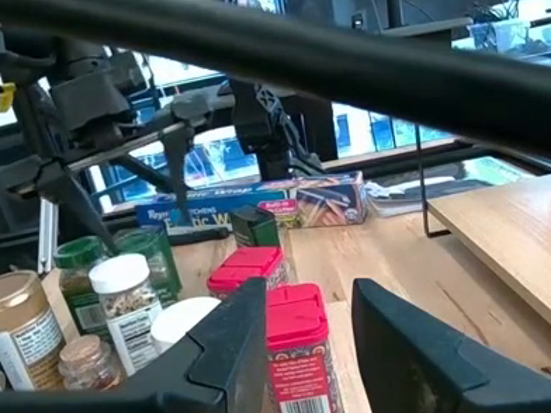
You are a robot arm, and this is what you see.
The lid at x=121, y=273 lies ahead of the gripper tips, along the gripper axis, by 21.1 centimetres.
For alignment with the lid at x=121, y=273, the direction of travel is left.
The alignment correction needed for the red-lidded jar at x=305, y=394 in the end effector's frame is 1.2 centimetres to the right and 14.4 centimetres down.
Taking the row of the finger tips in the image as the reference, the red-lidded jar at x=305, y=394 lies below it.
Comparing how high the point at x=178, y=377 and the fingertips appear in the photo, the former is lower.
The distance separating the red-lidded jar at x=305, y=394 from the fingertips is 19.5 centimetres.
